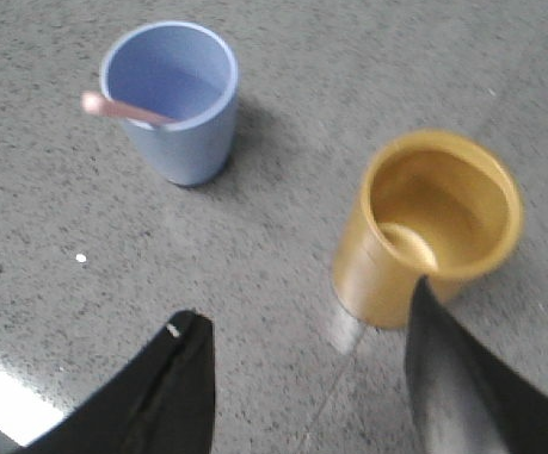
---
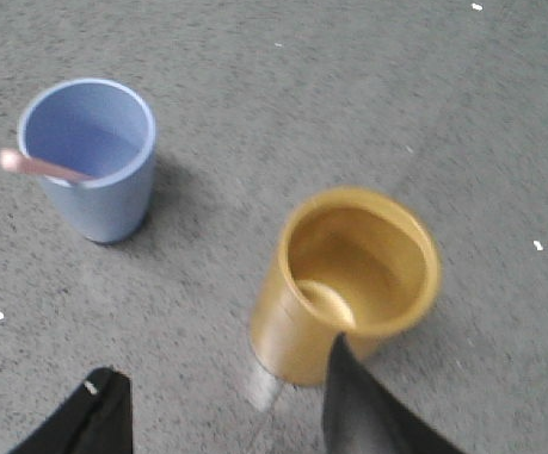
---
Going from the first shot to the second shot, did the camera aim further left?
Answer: no
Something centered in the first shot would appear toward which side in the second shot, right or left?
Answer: left
